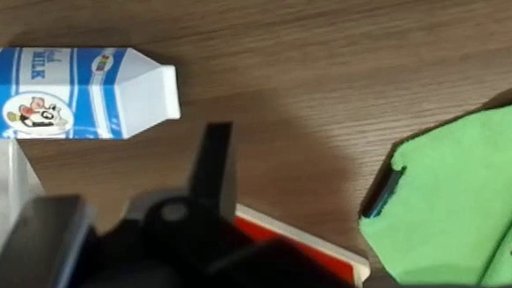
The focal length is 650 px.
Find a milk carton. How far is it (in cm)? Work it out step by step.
Position in the image: (93, 94)
Opposite edges: (78, 137), (79, 48)
Size in the image = √((79 - 78)² + (137 - 48)²) = 89 px
Physical size ≈ 5.3 cm
Depth = focal length · physical size / size in the image = 650 · 5.3 / 89 = 38.7 cm
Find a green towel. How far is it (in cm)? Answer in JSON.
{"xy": [494, 165], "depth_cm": 43.8}
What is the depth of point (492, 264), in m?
0.48
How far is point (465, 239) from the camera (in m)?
0.48
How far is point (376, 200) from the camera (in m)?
0.45
